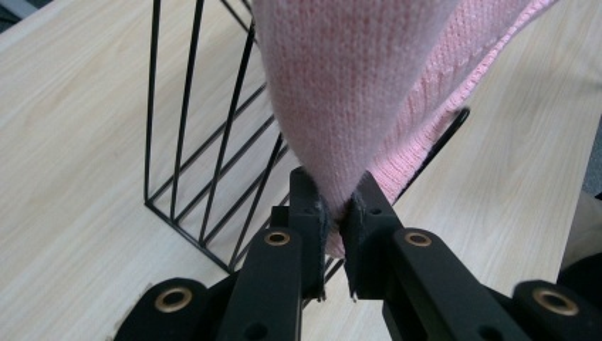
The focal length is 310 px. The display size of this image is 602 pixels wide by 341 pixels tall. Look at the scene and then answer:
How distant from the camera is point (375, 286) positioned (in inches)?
3.22

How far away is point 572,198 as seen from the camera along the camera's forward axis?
30.8cm

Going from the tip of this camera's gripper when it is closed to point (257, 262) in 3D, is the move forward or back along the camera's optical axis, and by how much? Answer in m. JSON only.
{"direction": "back", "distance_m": 0.048}

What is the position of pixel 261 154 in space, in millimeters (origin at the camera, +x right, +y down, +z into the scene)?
(-38, -16, 302)

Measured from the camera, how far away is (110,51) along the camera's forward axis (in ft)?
1.104

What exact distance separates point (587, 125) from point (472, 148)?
149mm

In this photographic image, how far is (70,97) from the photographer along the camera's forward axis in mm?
311

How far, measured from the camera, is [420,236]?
7.4cm

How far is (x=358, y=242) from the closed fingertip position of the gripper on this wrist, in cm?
3.8

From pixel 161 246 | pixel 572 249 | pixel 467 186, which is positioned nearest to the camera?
pixel 161 246

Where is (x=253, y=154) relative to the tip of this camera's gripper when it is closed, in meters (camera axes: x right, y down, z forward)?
(-0.056, -0.024, 0.188)

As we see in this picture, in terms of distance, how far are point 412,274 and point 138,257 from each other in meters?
0.255

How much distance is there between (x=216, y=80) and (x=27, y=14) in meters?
0.262

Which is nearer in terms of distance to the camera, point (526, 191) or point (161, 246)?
point (161, 246)

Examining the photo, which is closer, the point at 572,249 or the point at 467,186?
the point at 467,186

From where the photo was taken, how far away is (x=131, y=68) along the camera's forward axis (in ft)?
1.083

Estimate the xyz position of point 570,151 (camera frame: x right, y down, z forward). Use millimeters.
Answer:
(290, -21, 330)

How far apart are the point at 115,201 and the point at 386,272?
0.269 metres

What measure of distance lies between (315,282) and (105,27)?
0.401 meters

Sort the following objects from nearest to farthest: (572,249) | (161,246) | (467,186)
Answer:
(161,246), (467,186), (572,249)

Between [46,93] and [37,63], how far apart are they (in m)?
0.042

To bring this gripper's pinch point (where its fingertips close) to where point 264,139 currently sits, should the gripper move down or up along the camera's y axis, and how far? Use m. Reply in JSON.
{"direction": "up", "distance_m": 0.038}

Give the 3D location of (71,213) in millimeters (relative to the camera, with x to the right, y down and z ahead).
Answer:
(-200, 37, 266)

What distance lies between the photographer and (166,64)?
1.102 ft

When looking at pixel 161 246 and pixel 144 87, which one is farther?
pixel 144 87

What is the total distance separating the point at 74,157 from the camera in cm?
28.7

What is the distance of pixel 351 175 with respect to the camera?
85 mm
